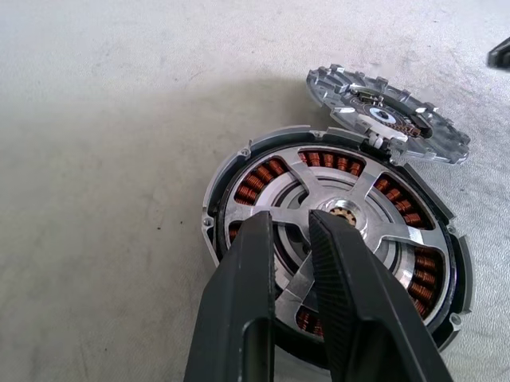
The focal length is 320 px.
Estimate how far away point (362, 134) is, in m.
0.137
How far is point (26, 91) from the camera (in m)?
0.170
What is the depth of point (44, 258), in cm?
11.3
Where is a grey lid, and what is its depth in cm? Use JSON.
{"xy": [399, 123], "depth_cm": 16.1}
